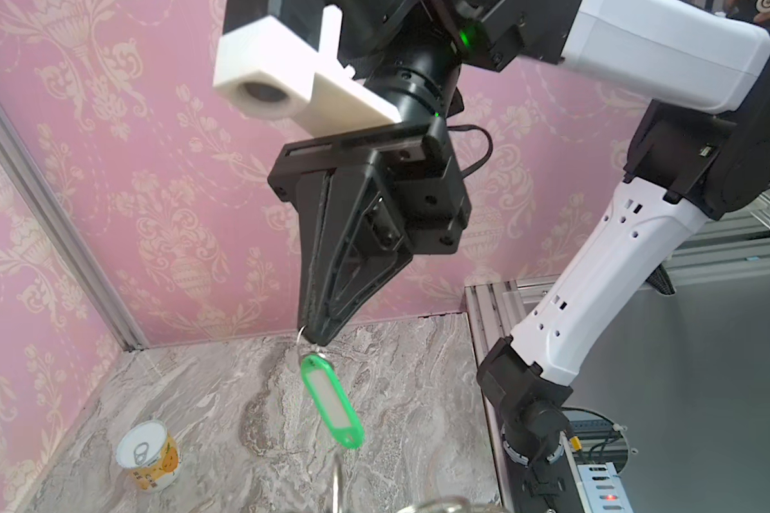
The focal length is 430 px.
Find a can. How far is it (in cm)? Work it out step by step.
Pixel: (146, 454)
Endpoints: (129, 431), (172, 481)
Apparent size = √((172 − 129)² + (481 − 431)²) = 66 px
True size ≈ 9.4 cm
Distance = focal length × true size / apparent size = 430 × 9.4 / 66 = 61.2 cm
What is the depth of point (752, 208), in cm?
77.4
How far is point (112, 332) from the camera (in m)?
0.937
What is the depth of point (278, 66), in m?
0.162
